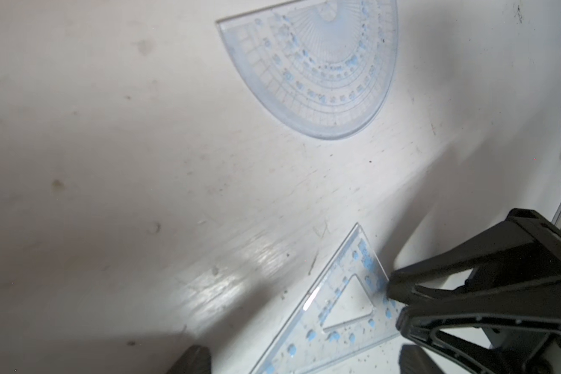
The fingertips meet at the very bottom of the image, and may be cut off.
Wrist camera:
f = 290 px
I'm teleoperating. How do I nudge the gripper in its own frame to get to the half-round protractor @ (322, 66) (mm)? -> 7 millimeters right, 78 millimeters up, 72 millimeters forward
